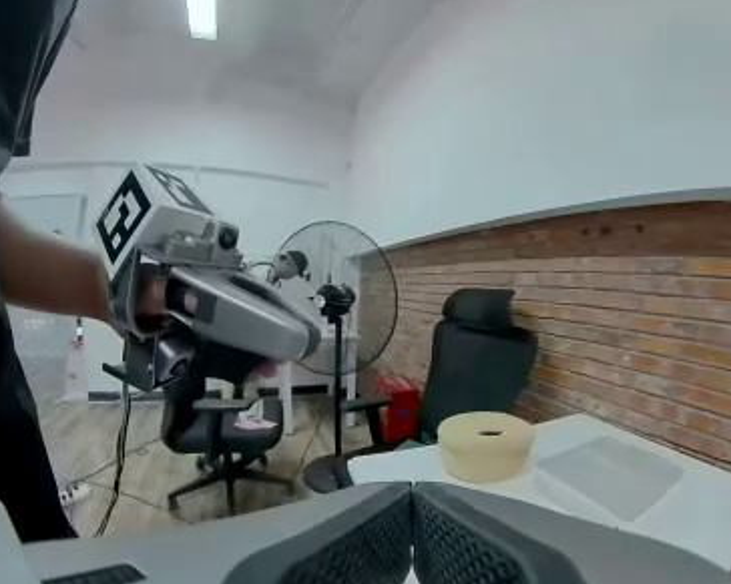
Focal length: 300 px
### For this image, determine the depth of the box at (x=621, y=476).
33.9 cm

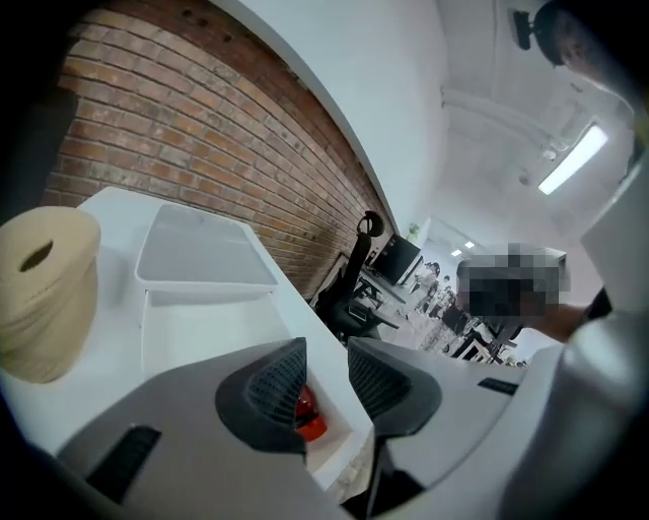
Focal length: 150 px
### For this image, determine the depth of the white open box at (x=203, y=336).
15.7 cm

